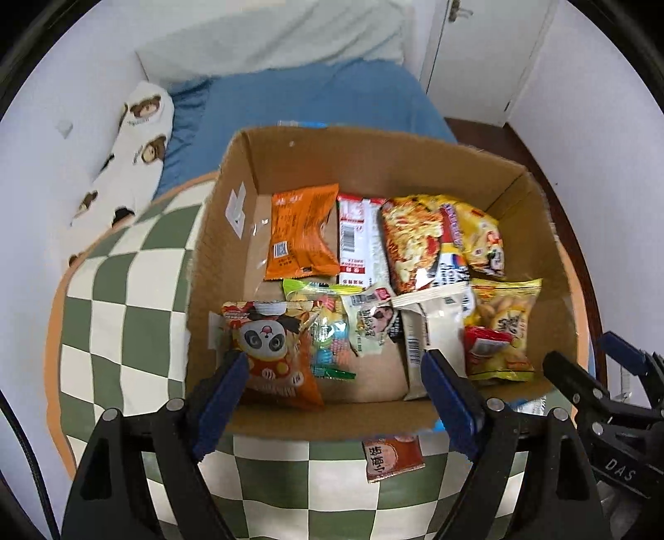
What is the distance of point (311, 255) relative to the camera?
9.36 inches

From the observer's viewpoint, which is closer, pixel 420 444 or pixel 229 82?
pixel 420 444

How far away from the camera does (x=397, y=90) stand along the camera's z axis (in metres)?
0.883

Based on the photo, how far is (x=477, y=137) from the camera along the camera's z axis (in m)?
1.445

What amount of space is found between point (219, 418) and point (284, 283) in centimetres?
16.6

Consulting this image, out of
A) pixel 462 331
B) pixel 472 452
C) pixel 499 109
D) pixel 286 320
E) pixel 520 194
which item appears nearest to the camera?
pixel 472 452

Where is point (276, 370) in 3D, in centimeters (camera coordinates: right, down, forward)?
(-3.9, 6.5, 17.1)

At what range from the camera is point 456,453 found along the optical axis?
215 mm

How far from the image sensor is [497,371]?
216mm

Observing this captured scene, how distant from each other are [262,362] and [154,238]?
229 millimetres

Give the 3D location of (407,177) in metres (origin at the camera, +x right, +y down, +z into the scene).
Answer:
(0.083, -0.112, 0.260)

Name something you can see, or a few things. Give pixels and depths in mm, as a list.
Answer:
- blue bed cover (314, 99): 850 mm
- green-and-white checked cloth (115, 316): 225 mm
- brown-orange packet (392, 459): 209 mm
- bear-print pillow (133, 153): 685 mm
- panda packet (270, 352): 169 mm
- small red packet (484, 345): 196 mm

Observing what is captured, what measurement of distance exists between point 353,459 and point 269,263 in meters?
0.218

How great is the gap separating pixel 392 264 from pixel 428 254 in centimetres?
3.8

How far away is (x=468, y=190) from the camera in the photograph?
26.9 centimetres

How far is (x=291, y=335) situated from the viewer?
6.69 inches

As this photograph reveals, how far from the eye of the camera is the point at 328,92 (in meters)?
0.871

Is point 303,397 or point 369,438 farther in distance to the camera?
point 303,397
